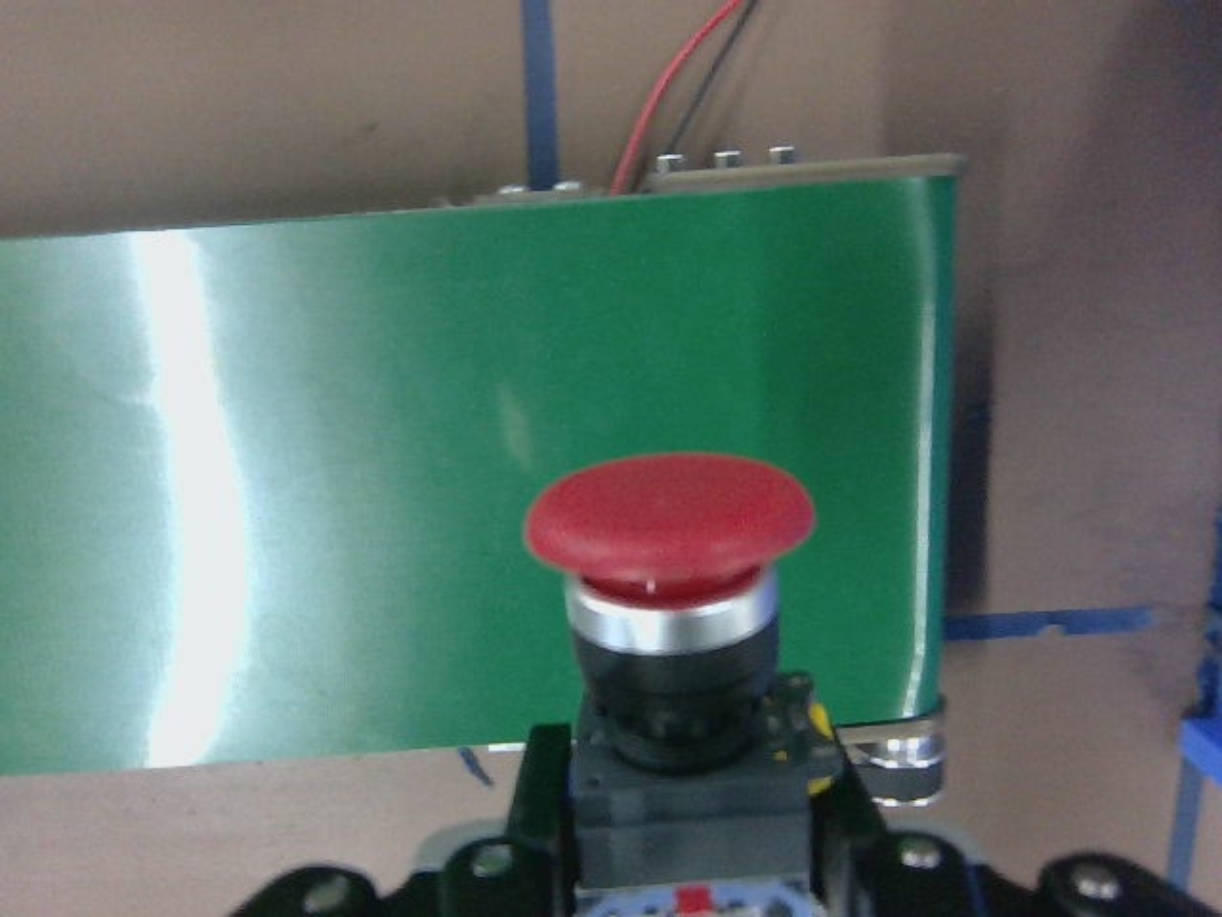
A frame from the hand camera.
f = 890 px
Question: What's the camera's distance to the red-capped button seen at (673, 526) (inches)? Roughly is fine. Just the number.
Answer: 6

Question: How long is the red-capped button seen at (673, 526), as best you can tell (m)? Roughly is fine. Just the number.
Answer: 0.05

